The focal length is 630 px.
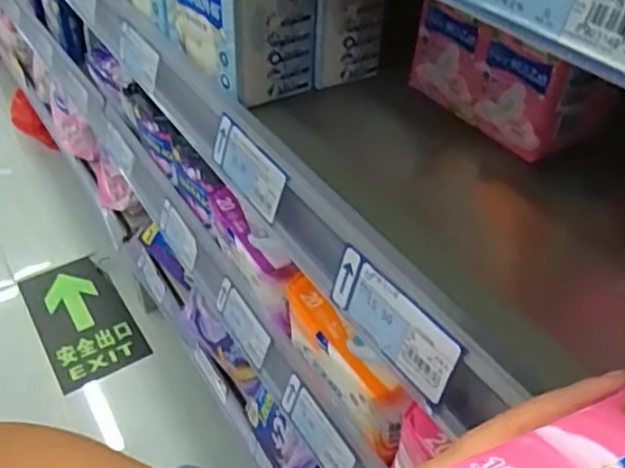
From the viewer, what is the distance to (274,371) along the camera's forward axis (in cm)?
56.1

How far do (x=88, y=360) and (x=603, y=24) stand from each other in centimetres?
102.4

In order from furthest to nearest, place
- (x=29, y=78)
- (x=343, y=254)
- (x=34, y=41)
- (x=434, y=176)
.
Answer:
(x=29, y=78) → (x=34, y=41) → (x=434, y=176) → (x=343, y=254)

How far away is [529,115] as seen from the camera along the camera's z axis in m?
0.423

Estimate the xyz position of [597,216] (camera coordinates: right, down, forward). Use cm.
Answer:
(18.6, -1.1, 41.3)

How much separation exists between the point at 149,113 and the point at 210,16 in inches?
9.99

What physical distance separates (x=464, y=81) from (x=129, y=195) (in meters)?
0.687

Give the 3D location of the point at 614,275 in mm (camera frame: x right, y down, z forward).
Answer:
(173, 24, 364)

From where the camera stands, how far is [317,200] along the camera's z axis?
0.386 m

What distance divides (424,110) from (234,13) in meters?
0.167

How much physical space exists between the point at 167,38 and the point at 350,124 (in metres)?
0.179

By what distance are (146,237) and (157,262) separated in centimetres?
4.1

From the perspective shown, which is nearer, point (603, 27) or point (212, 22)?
point (603, 27)

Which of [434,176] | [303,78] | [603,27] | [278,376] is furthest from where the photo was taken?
[278,376]

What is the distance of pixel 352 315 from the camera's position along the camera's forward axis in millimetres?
363

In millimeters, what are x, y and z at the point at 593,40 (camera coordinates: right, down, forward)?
(75, -51, 166)

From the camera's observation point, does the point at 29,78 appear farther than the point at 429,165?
Yes

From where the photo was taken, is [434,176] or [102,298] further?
[102,298]

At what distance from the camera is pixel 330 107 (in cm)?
51.9

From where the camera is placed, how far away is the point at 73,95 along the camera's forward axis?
1.016 metres

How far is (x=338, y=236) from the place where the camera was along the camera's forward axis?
1.199 feet

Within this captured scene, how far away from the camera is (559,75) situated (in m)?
0.399

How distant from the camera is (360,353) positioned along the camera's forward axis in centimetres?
43.2
